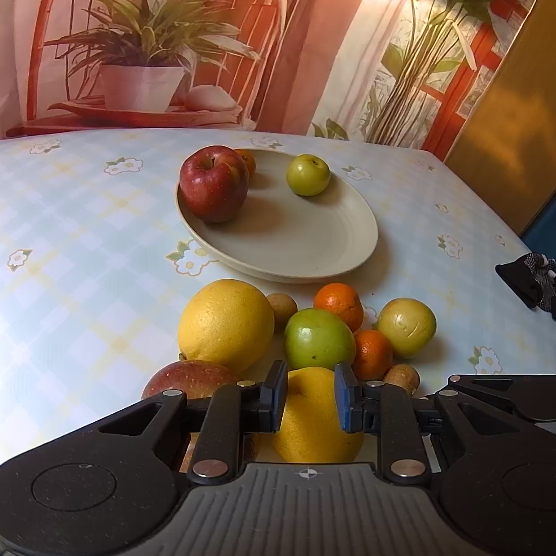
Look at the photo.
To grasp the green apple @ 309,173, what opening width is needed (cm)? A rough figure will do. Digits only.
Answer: 5
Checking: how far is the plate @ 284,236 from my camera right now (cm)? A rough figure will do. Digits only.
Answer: 31
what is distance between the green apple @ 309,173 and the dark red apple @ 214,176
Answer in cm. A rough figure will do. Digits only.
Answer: 12
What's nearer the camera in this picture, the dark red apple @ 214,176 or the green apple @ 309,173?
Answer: dark red apple
